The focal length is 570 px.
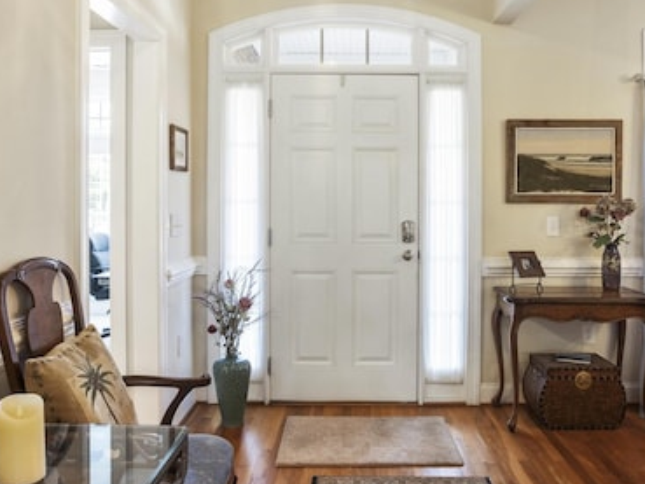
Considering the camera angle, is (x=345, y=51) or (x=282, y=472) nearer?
(x=282, y=472)

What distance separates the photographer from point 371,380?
3.86m

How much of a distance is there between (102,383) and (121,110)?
1.76 metres

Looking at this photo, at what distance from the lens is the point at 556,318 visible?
11.0 feet

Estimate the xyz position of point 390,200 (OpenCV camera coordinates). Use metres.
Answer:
(0.46, -0.28, 3.77)

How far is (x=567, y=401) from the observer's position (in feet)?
11.0

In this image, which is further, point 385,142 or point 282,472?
point 385,142

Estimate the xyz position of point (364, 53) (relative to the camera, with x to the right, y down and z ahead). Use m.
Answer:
(0.28, -1.26, 3.74)

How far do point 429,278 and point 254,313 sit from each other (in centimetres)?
118

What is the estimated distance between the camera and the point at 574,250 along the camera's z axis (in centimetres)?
372

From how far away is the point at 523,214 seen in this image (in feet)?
12.2

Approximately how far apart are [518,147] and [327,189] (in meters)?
1.29

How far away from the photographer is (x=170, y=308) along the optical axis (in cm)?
334

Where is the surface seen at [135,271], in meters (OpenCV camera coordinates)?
(-0.99, 0.15, 3.12)

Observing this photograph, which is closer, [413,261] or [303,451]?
[303,451]

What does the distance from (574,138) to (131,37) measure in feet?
9.17

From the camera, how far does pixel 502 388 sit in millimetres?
3747

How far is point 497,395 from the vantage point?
3785 mm

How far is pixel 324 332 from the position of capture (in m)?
3.86

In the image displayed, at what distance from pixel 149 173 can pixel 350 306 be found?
61.0 inches

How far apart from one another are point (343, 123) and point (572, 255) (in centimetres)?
175
